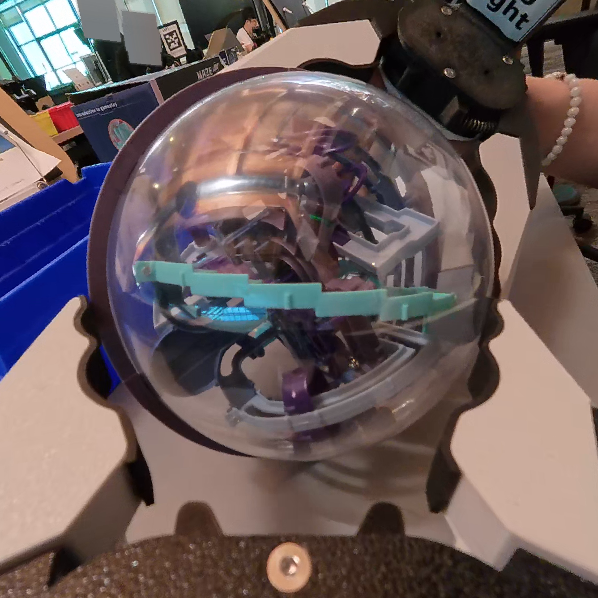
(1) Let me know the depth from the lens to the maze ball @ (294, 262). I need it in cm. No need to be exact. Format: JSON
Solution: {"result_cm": 11}
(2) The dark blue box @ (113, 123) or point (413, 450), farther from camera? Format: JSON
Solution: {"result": "dark blue box @ (113, 123)"}
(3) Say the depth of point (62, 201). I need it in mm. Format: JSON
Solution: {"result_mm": 426}
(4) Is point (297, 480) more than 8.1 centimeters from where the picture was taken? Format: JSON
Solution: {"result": true}
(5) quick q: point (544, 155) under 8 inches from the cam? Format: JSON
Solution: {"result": false}
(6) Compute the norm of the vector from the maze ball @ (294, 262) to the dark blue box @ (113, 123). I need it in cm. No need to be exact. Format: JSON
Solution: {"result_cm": 55}
